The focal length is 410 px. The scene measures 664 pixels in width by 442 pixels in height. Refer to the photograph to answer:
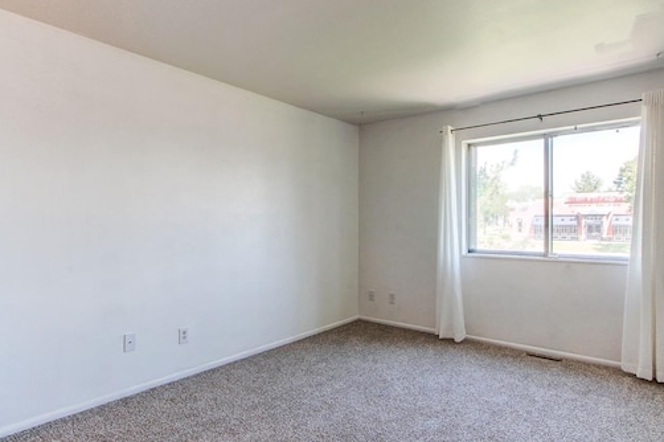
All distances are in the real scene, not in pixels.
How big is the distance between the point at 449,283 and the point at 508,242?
708 millimetres

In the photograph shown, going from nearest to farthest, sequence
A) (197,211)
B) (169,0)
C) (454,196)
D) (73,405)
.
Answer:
(169,0)
(73,405)
(197,211)
(454,196)

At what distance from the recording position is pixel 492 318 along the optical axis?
159 inches

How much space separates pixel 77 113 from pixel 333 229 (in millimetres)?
2744

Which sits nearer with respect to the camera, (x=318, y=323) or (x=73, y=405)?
(x=73, y=405)

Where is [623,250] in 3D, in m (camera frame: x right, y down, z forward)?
(2.42, 0.24, 3.43)

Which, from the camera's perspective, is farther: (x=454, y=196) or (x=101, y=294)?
(x=454, y=196)

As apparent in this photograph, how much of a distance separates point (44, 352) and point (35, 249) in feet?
2.00

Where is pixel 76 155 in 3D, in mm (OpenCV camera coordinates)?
(-1601, -412, 2599)

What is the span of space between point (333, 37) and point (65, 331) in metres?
2.45

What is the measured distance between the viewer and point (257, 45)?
272 cm

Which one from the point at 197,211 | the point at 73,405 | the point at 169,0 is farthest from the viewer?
the point at 197,211

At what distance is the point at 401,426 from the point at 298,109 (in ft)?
9.95

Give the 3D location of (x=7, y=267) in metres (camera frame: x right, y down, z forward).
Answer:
(-1.81, 0.26, 2.33)

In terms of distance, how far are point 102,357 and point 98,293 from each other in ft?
1.39

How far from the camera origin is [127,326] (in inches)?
113

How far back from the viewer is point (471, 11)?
225 cm

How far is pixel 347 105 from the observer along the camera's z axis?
411cm

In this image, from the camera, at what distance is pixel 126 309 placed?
2.85 m

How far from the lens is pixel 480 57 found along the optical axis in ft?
9.51

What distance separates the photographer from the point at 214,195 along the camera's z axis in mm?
3433

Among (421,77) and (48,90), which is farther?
(421,77)

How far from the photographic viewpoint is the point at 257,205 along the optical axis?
150 inches
